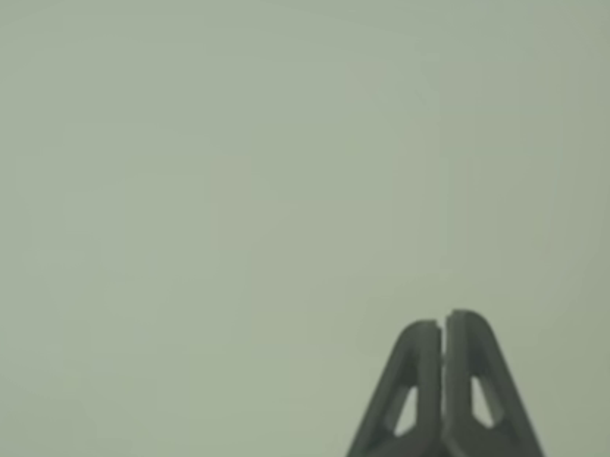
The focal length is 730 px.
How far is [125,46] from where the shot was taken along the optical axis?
0.69 m

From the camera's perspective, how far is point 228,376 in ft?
2.85

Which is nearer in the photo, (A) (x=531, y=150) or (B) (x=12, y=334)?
(A) (x=531, y=150)

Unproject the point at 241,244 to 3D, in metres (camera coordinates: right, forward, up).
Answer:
(-0.065, 0.786, -0.017)

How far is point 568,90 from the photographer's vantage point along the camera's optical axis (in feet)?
2.27

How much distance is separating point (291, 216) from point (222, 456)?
350 millimetres

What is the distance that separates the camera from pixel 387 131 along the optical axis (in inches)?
28.34

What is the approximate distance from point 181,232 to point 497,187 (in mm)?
330

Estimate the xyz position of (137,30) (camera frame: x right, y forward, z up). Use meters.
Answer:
(-0.145, 0.686, 0.174)

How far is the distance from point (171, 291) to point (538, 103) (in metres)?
0.43

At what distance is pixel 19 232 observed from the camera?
2.577 feet

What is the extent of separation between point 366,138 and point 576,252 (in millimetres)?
270

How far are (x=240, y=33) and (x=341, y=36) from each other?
9.0 cm

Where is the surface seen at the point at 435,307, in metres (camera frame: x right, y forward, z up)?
(0.146, 0.810, -0.090)

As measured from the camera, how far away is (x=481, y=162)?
0.73m

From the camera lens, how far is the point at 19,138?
2.419 feet

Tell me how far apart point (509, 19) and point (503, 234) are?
0.23 meters

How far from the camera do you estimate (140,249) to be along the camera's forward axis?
0.79 metres

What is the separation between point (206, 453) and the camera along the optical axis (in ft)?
3.04

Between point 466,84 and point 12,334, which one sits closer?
point 466,84

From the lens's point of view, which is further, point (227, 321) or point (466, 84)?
point (227, 321)
